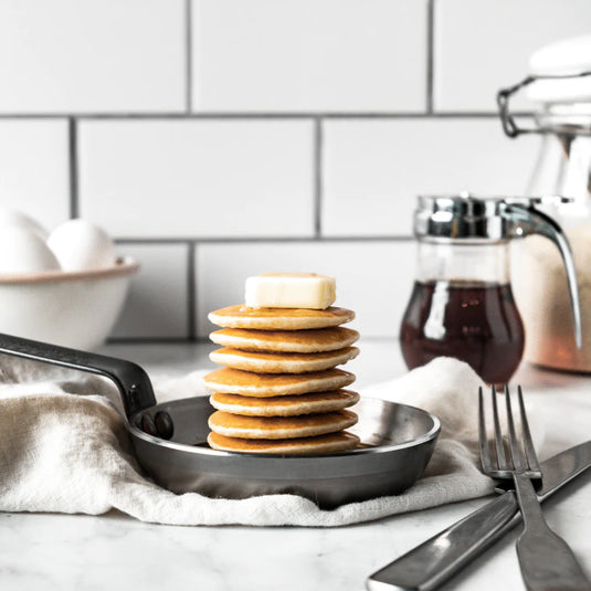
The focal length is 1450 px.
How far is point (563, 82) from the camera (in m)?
0.926
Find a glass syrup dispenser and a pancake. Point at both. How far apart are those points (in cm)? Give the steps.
Glass syrup dispenser: pixel (473, 281), depth ≈ 90.0 cm
Pancake: pixel (275, 382), depth ≈ 63.3 cm
Gap in the image plane ≈ 12.8 cm
Depth gap = 90.0 - 63.3 = 26.7 cm
Straight-line distance = √(gap in the image plane² + depth gap²) = √(12.8² + 26.7²) = 29.6 cm
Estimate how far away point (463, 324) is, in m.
0.882
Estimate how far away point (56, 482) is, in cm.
63.9
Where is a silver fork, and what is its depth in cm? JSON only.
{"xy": [536, 536], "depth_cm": 57.4}
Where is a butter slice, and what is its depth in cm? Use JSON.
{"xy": [291, 291], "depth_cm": 65.0}
